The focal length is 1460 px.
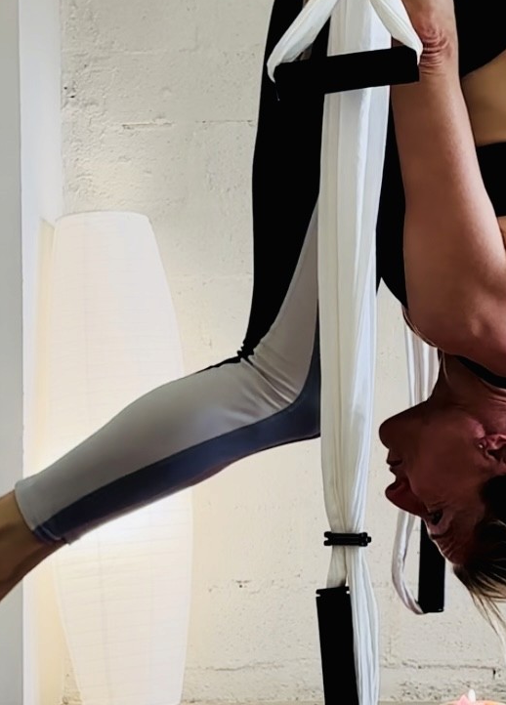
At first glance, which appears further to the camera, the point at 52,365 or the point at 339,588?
the point at 52,365

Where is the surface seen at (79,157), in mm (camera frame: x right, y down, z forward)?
(-442, -499, 3759)

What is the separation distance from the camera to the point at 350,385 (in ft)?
4.71

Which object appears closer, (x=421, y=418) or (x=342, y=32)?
(x=342, y=32)

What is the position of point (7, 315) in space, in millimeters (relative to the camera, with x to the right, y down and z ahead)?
(-556, -84, 3359)

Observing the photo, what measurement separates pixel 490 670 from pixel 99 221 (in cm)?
143

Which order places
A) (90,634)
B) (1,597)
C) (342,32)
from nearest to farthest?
(342,32), (1,597), (90,634)

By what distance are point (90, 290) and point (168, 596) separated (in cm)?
71

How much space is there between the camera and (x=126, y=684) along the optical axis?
332 cm

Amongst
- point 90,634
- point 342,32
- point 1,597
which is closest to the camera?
point 342,32

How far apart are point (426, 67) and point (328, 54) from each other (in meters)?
0.12

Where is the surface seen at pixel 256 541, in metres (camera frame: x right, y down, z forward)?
(0.01, 0.47, 3.63)

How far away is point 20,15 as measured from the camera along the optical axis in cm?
344

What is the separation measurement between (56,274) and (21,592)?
724 mm

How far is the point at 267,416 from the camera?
1.70 meters

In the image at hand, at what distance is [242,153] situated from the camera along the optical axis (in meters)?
3.68

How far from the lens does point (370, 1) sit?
138cm

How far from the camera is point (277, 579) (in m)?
3.62

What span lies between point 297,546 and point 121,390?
65 cm

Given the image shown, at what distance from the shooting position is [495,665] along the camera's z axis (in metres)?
3.54

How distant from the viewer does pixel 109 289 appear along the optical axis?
334cm

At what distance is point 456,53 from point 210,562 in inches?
91.0

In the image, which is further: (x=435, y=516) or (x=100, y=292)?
(x=100, y=292)
